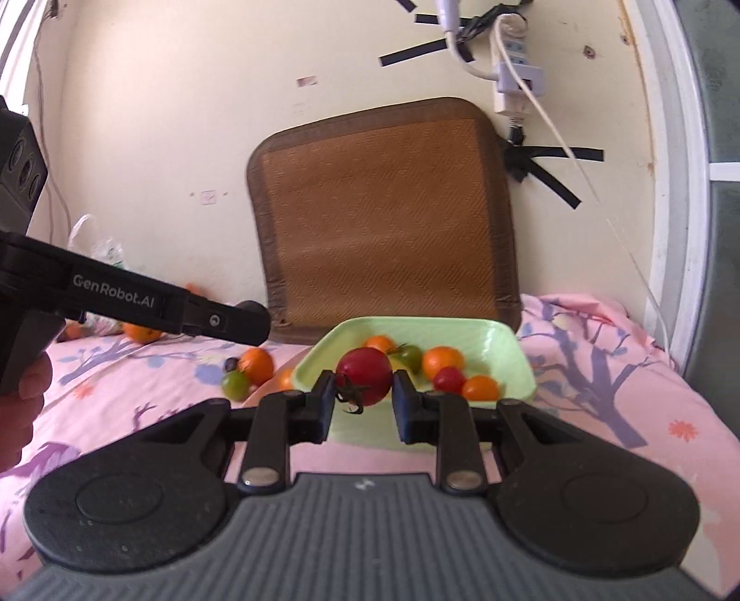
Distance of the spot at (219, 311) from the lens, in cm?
15.5 cm from the camera.
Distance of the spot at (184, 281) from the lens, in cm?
61.7 cm from the camera.
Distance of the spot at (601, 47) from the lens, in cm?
33.9 cm from the camera.
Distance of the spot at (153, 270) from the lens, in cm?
63.0 cm from the camera.
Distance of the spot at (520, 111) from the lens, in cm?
38.2 cm from the camera.
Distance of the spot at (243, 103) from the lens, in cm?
49.7 cm from the camera.
